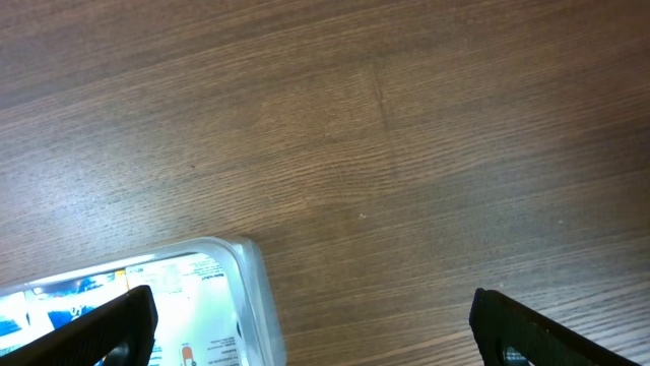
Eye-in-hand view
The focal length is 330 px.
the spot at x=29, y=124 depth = 0.27 meters
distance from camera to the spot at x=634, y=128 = 0.26 meters
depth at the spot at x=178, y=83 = 0.27 meters
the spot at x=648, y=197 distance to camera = 0.26 meters
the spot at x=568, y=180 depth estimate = 0.26 meters
